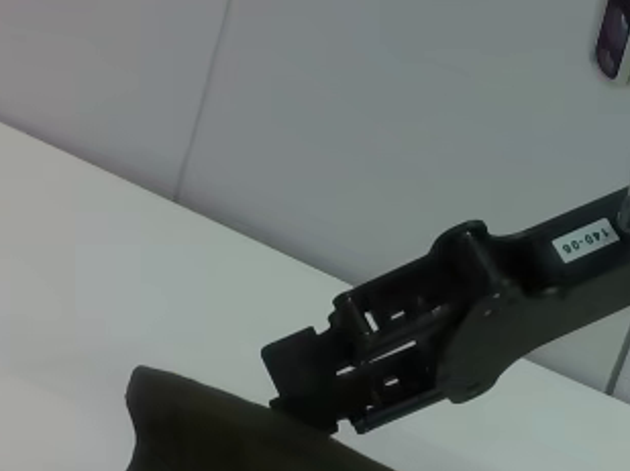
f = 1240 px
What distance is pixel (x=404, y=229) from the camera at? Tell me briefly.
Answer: Close to 87.8 cm.
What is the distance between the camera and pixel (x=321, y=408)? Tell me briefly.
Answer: Depth: 47.6 cm.
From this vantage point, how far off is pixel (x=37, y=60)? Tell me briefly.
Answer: The camera is 102.2 cm from pixel (x=37, y=60).
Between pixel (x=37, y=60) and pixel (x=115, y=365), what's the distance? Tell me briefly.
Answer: Close to 47.9 cm.
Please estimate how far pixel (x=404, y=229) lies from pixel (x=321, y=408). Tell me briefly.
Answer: roughly 41.3 cm
